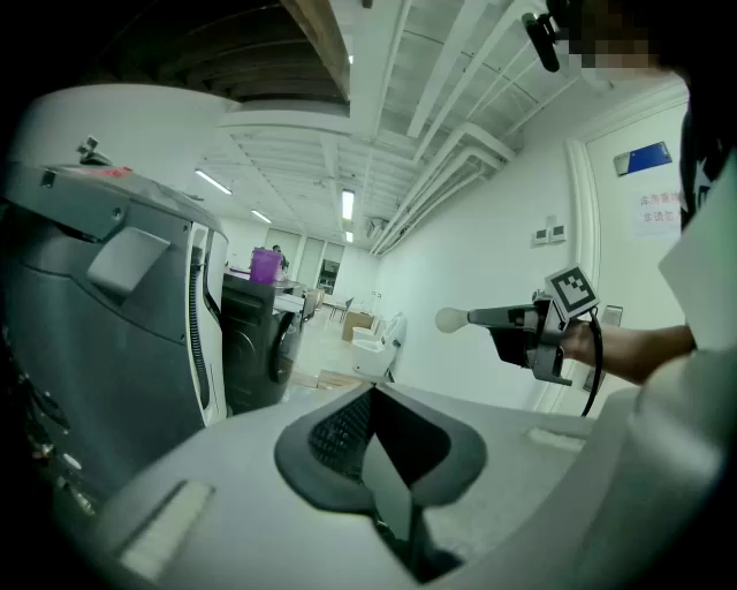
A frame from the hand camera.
1. Which is further off, point column 453, row 198 or point column 344, row 198?
point column 344, row 198
2. Taking depth into account, what's the distance between point column 407, row 187 and point column 344, row 198 (m)?
1.01 m
3. What is the true 3D distance from point column 453, row 198 to point column 390, row 340 (m)?
2.06 m
4. Please estimate how far point column 312, row 195 lies from point column 373, row 277. I need it in m.
2.66 m
5. Range to point column 407, row 187 (m)?
2.40 m
6. I wonder if point column 390, row 340 is further away from the camera than point column 229, row 191.
no
7. How far does the camera sit from point column 312, row 195 (m)?
3.44 m
